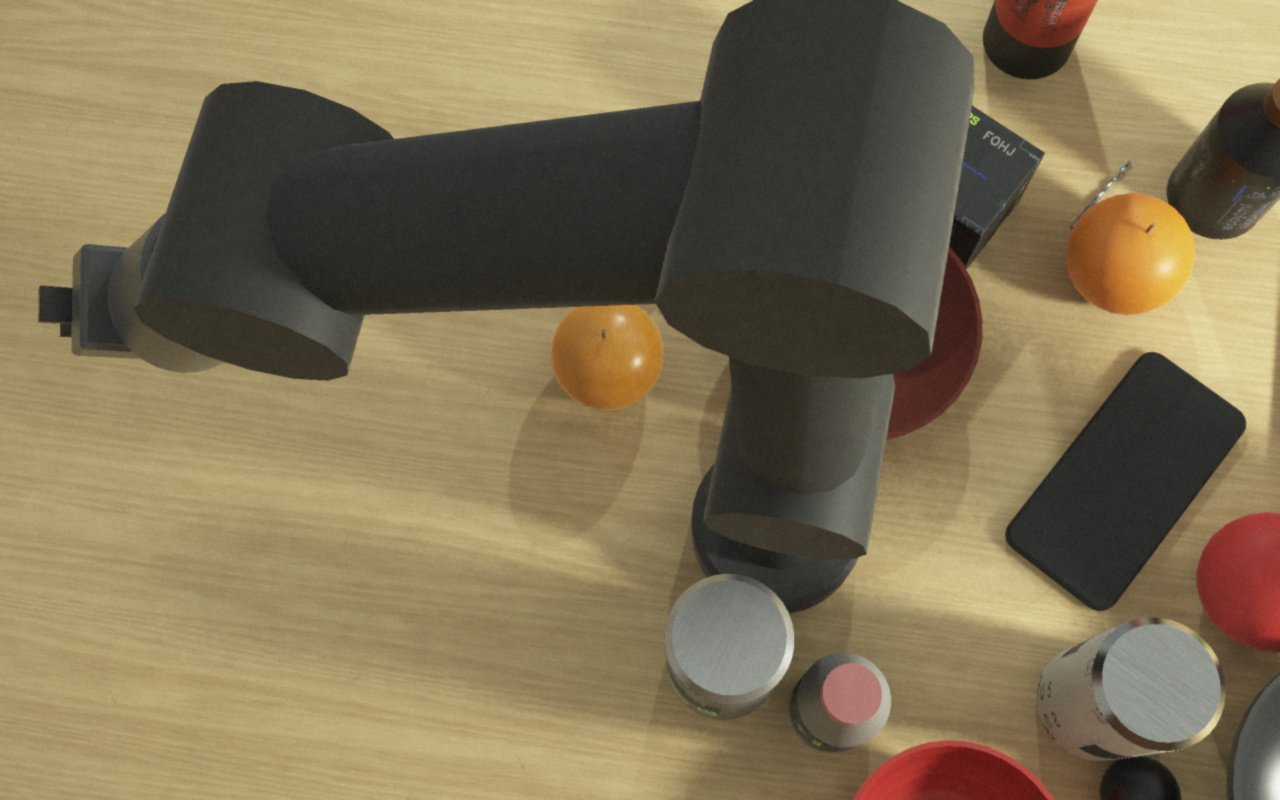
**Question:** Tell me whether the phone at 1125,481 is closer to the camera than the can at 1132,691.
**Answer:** no

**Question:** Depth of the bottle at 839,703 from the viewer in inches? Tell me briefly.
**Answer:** It's about 27.7 in away.

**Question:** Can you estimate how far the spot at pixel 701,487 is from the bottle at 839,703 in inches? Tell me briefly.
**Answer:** The distance is about 6.6 in.

